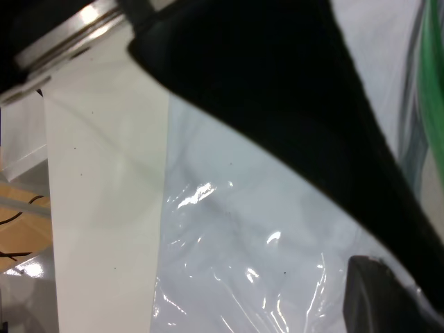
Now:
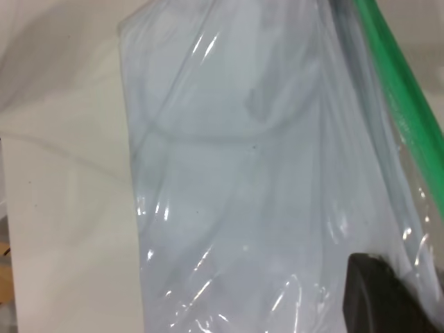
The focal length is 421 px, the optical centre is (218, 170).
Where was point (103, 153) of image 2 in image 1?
[161, 132]
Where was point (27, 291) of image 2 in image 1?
[70, 270]
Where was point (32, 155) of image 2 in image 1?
[82, 124]
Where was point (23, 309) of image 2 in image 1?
[65, 289]
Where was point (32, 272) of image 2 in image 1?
[77, 252]
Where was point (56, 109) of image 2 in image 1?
[110, 75]
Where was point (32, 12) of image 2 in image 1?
out of view
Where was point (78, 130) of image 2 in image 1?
[134, 102]
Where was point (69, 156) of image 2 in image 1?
[122, 130]
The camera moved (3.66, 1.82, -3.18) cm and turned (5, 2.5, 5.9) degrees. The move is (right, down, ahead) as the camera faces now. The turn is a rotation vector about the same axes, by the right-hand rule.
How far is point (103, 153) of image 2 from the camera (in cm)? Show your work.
In image 1: (161, 132)
Lens distortion: small
Corrected for the turn = (161, 132) rotated by (-5, -2.5, -5.9) degrees = (141, 176)
Shift in x = 141 - 103 = 38 px
Pixels from centre = 141 - 218 = -77 px
Depth = (focal length * move right - pixels from centre * move ahead) / shift = (421 * 3.66 - (-77) * (-3.18)) / 38 = (1540.86 - 244.86) / 38 = 1296 / 38 = 34.1 cm
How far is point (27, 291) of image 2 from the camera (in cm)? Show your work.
In image 1: (70, 270)
Lens distortion: small
Corrected for the turn = (70, 270) rotated by (-5, -2.5, -5.9) degrees = (58, 328)
Shift in y = 328 - 291 = 37 px
Pixels from centre = 328 - 170 = 158 px
Depth = (focal length * move down - pixels from centre * move ahead) / shift = (421 * 1.82 - 158 * (-3.18)) / 37 = (766.22 - (-502.44)) / 37 = 1268.66 / 37 = 34.3 cm
